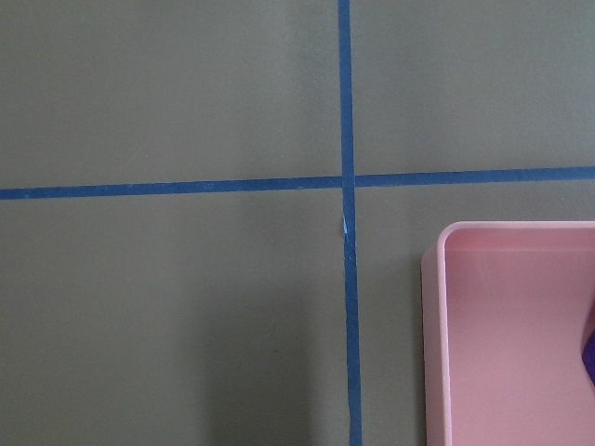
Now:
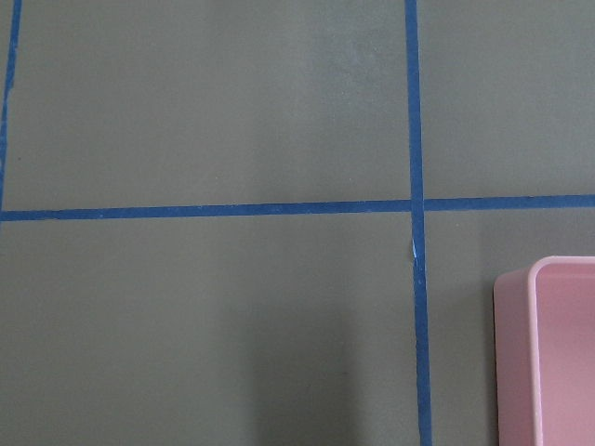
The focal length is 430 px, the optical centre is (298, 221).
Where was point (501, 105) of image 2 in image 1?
[430, 82]
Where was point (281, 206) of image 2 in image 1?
[213, 184]
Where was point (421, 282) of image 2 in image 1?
[352, 257]
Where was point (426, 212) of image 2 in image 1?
[356, 188]
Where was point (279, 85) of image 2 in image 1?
[211, 62]
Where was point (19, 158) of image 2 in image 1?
out of view
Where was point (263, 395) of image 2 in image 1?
[194, 375]
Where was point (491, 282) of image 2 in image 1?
[418, 256]
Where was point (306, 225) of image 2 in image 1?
[238, 203]
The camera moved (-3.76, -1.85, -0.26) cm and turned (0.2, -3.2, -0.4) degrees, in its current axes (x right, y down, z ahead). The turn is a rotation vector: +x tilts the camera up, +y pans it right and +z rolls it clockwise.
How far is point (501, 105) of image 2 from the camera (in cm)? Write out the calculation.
Same point in image 1: (430, 82)
Lens distortion: small
Without the rotation = (430, 82) rotated by (-0.2, 3.2, 0.4) degrees = (458, 82)
Parallax in x = 458 - 501 = -43 px
Pixels from centre = 458 - 298 = 160 px
Depth = (focal length × move right - pixels from centre × move ahead) / parallax = (430 × (-3.76) - 160 × (-0.26)) / (-43) = (-1616.8 - (-41.6)) / (-43) = -1575.2 / (-43) = 36.6 cm
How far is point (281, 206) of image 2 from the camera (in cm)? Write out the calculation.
Same point in image 1: (213, 184)
Lens distortion: small
Without the rotation = (213, 184) rotated by (-0.2, 3.2, 0.4) degrees = (238, 185)
Parallax in x = 238 - 281 = -43 px
Pixels from centre = 238 - 298 = -60 px
Depth = (focal length × move right - pixels from centre × move ahead) / parallax = (430 × (-3.76) - (-60) × (-0.26)) / (-43) = (-1616.8 - 15.6) / (-43) = -1632.4 / (-43) = 38.0 cm
